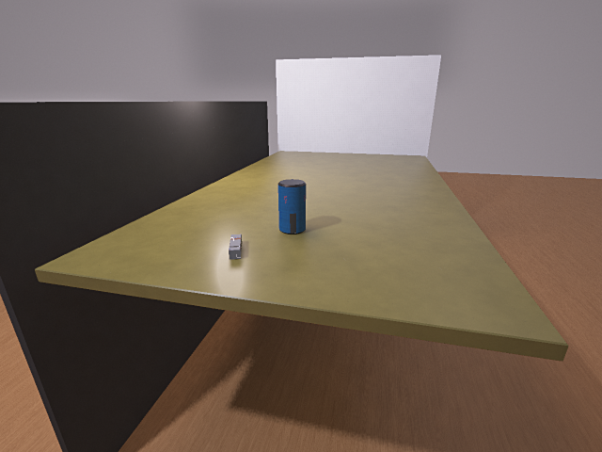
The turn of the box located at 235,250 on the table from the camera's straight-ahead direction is 8°.
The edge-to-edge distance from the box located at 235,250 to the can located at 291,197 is 0.103 m.
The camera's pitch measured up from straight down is 69°.
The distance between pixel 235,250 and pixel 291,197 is 0.182 m.
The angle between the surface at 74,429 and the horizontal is 90°.
